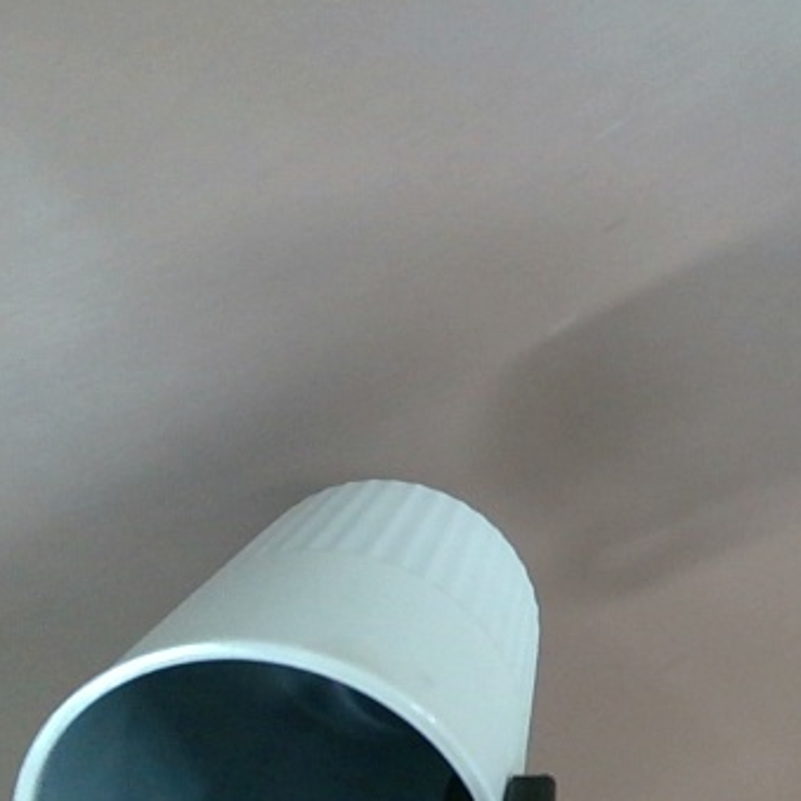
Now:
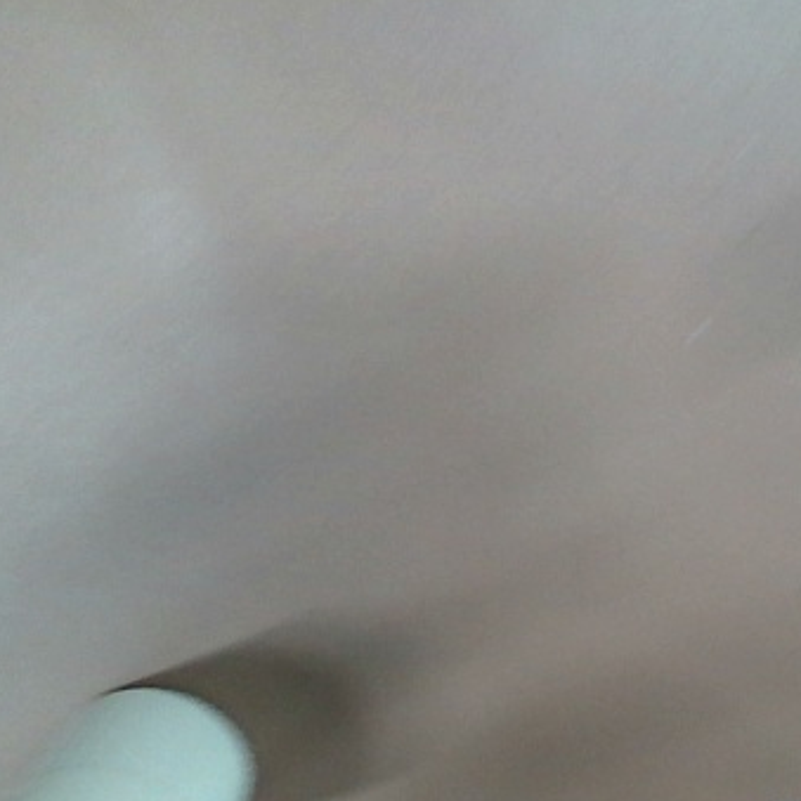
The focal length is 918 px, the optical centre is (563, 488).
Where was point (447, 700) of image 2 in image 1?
hidden
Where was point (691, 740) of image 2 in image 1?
[556, 753]
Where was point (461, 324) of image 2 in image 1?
[299, 313]
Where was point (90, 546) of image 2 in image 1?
out of view
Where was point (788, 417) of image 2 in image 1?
[649, 420]
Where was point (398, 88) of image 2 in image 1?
[221, 57]
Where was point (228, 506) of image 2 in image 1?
[61, 497]
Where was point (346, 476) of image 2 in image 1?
[184, 469]
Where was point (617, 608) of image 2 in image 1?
hidden
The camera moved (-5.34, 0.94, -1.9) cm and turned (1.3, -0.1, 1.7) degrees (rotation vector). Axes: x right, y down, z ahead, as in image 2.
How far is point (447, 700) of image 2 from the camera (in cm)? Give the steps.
In image 1: hidden, so can't triangulate
Estimated depth ≈ 38.3 cm
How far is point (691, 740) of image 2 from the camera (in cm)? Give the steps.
In image 1: (556, 753)
Lens distortion: small
Corrected for the turn = (556, 753) rotated by (-1.3, 0.1, -1.7) degrees = (566, 776)
Parallax in x = 566 − 691 = -125 px
Pixels from centre = 566 − 563 = 3 px
Depth = (focal length × move right − pixels from centre × move ahead) / parallax = (918 × (-5.34) − 3 × (-1.9)) / (-125) = (-4902.12 − (-5.7)) / (-125) = -4896.42 / (-125) = 39.2 cm
